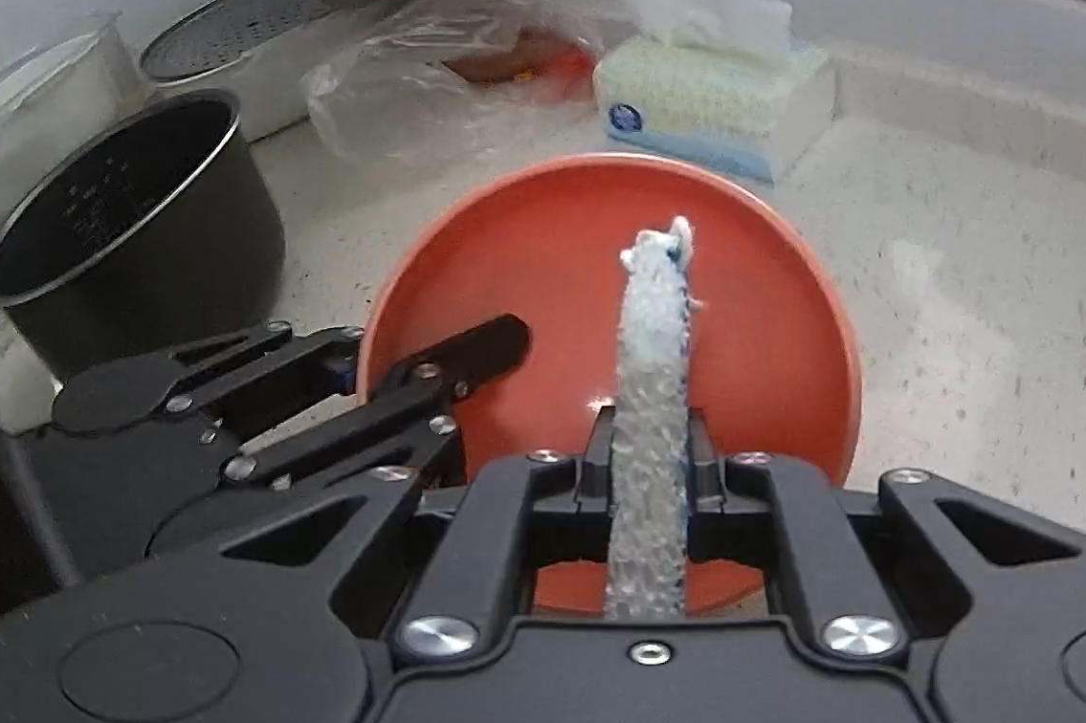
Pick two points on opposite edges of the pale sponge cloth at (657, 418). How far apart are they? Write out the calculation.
Real span: about 1.2 cm
Edge pixels: (614, 417), (688, 419)
Apparent span = sqrt((688 - 614)^2 + (419 - 417)^2) = 74 px
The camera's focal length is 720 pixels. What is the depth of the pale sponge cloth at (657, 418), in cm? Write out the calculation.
Distance = focal length * real span / apparent span = 720 * 1.2 / 74 = 11.7 cm
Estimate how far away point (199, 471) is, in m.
0.144
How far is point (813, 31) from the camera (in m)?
0.455
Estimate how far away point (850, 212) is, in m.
0.390
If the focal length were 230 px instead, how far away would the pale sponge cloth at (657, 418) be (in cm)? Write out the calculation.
Distance = focal length * real span / apparent span = 230 * 1.2 / 74 = 3.7 cm
